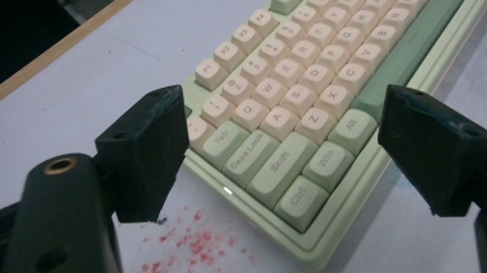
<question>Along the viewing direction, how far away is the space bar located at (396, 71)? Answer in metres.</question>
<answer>approximately 0.16m</answer>
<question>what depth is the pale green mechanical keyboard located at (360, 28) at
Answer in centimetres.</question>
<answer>approximately 18cm</answer>
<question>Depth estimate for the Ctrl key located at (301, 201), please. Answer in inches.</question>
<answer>approximately 5in</answer>
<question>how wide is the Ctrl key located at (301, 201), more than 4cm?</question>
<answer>no</answer>
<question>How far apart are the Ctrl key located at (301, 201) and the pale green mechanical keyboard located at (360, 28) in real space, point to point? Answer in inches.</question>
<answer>approximately 5in</answer>
